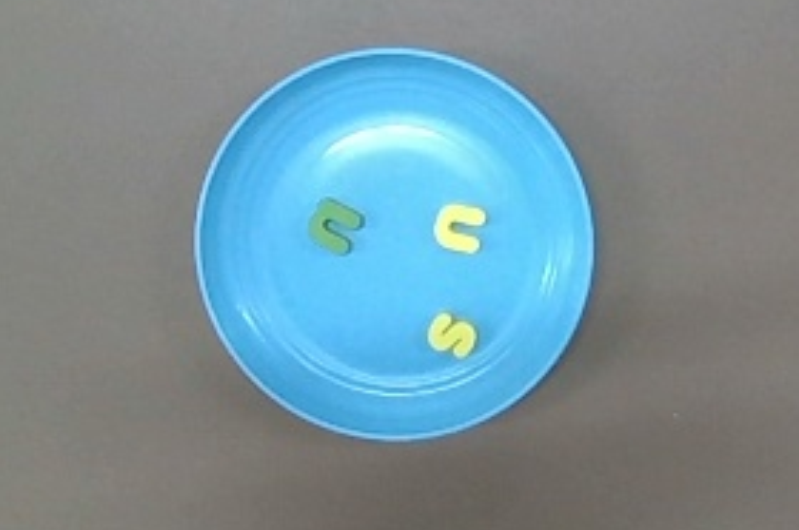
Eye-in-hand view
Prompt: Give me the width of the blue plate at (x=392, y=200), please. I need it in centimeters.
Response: 19.6

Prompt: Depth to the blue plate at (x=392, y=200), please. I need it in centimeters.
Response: 56.5

